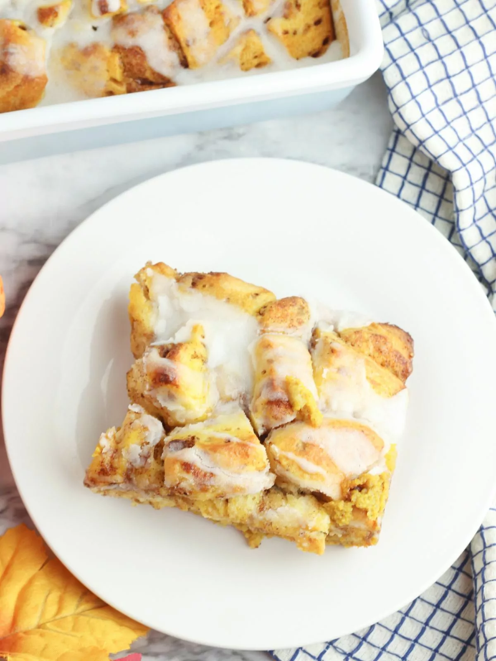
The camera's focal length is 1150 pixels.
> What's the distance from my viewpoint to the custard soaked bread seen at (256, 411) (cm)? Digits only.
47.0
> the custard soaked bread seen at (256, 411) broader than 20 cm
No
